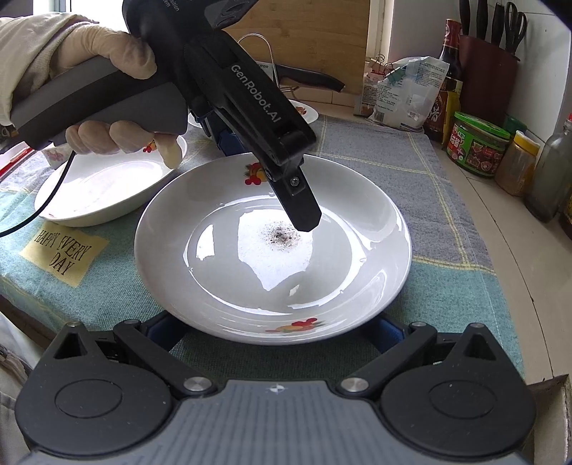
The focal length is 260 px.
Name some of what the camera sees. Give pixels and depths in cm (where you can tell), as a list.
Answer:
- white bowl (107, 186): 24.6 cm
- knife block (489, 72)
- snack bag (403, 96): 37.2 cm

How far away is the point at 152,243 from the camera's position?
6.30 inches

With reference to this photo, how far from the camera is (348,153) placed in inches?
12.46

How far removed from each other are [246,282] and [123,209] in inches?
4.76

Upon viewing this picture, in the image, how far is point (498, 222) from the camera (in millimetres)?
235

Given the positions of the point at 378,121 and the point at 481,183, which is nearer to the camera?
the point at 481,183

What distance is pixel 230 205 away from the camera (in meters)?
0.220

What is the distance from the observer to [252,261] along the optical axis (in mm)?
178

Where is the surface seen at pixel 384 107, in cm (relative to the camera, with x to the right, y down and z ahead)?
(19.0, -24.3, 40.2)

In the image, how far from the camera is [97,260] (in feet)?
0.579

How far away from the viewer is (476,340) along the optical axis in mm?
69

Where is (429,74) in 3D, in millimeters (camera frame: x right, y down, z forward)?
(258, -288, 327)

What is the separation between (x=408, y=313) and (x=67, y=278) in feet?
0.825

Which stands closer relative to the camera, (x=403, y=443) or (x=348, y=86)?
(x=403, y=443)

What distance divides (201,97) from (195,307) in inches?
4.70

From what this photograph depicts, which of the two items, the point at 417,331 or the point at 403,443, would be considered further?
the point at 417,331

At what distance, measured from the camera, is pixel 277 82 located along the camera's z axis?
40.5 cm

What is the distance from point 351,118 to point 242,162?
0.314m
